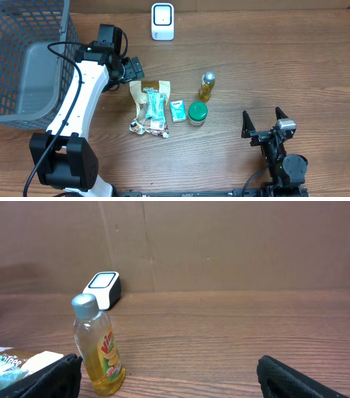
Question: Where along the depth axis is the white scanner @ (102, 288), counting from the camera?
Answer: 536 millimetres

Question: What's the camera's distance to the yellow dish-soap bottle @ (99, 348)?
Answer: 253 millimetres

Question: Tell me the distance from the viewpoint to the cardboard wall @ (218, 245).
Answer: 550 millimetres

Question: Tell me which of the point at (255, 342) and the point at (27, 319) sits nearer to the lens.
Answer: the point at (255, 342)

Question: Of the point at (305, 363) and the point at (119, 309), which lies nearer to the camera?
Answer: the point at (305, 363)

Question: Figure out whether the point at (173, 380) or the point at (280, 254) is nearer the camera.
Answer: the point at (173, 380)

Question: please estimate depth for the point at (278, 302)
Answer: 509 millimetres

